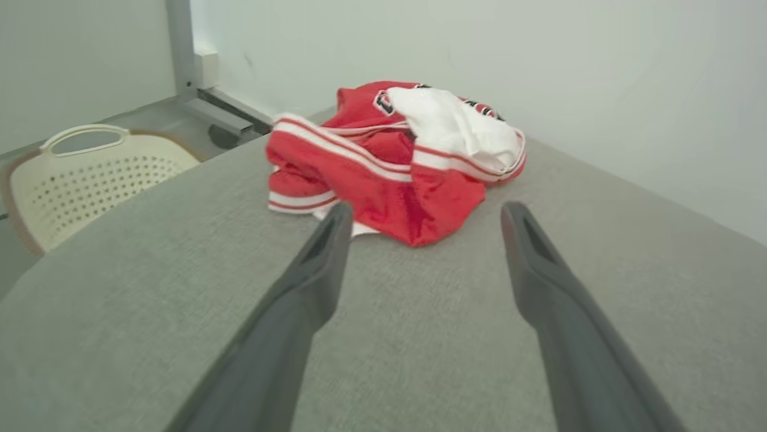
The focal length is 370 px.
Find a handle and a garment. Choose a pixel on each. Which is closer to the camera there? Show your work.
Handle: pixel (95, 128), depth ≈ 57.1 cm
Garment: pixel (438, 151), depth ≈ 27.7 cm
Comparison: 27.7 < 57.1
Closer to the camera: garment
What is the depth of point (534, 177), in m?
0.39
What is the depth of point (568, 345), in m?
0.07
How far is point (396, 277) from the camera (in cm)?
24.8
